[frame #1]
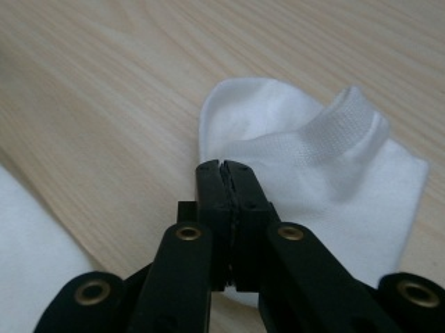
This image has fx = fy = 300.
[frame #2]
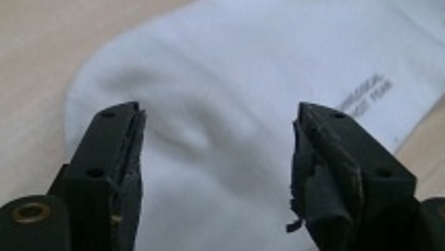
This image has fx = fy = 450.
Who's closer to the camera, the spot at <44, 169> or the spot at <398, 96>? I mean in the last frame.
spot at <44, 169>
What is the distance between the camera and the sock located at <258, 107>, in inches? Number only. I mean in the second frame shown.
5.6
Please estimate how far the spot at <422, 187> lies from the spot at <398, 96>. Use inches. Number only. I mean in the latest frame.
1.3
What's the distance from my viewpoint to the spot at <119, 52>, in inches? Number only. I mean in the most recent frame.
5.3
